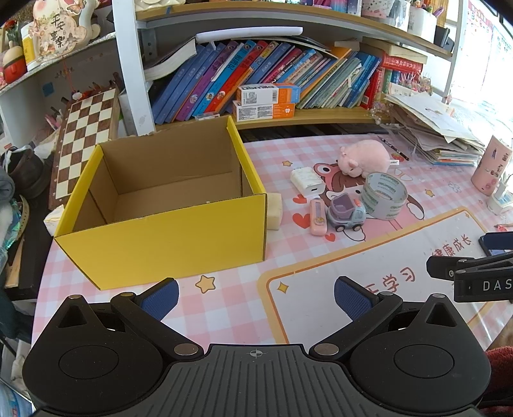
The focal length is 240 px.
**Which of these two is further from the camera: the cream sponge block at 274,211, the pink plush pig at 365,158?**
The pink plush pig.

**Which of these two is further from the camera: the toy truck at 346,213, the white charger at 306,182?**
The white charger.

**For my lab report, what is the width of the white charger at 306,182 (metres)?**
0.061 metres.

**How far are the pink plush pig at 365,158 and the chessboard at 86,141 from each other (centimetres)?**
55.3 centimetres.

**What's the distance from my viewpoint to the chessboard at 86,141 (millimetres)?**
374 millimetres.

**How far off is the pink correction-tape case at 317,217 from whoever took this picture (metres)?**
0.353 metres.

